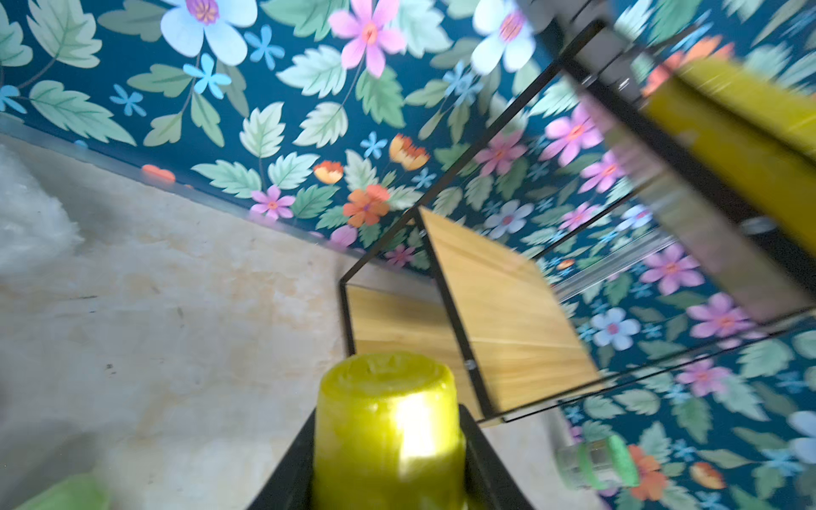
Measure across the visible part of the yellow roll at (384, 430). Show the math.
Actual span ≈ 3.8 cm
Opposite edges: (315, 430), (461, 430)
Span in pixels = 461 − 315 = 146 px
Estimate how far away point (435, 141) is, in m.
0.392
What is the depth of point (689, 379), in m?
0.571
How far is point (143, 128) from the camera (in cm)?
30.5
